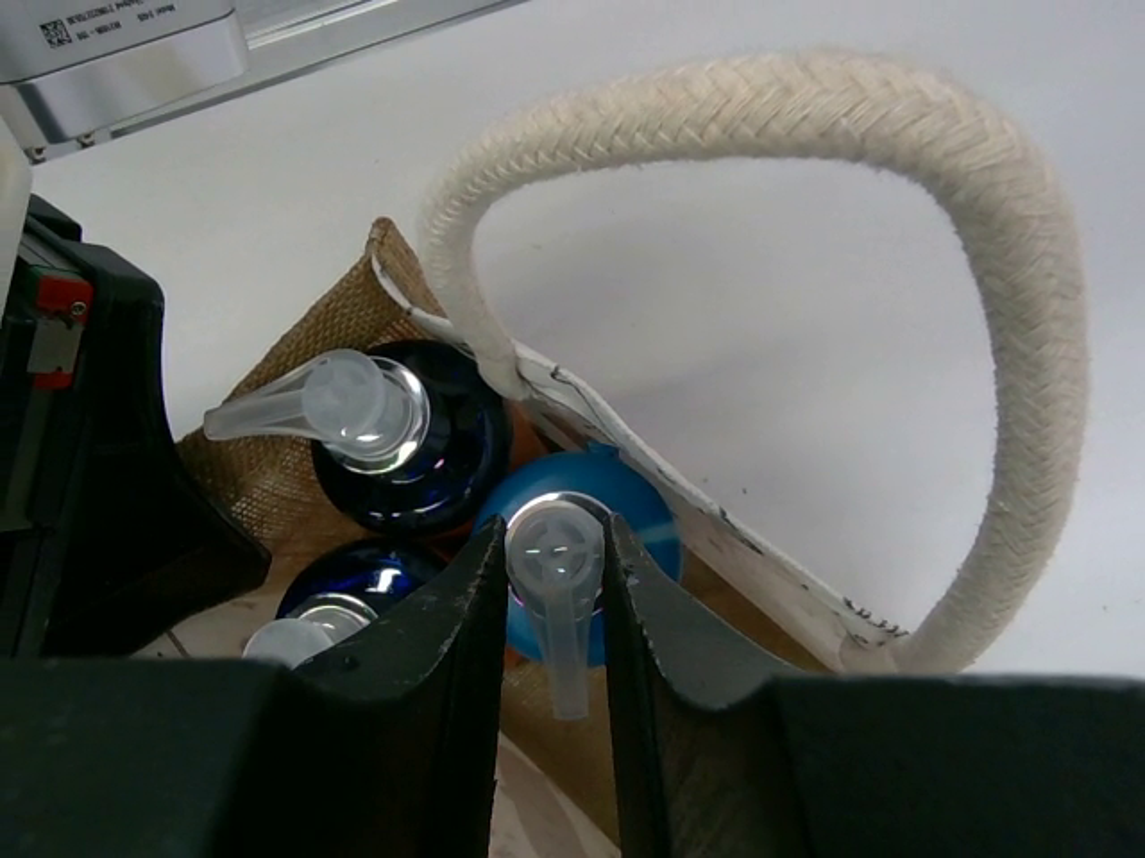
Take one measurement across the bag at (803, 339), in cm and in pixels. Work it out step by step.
Actual size ≈ 9.1 cm
Opposite edges: (449, 170), (1076, 470)
Apparent size = √((1076 - 449)² + (470 - 170)²) = 695 px
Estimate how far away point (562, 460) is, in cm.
17.9
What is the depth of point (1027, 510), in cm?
9.1
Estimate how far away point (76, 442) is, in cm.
12.6
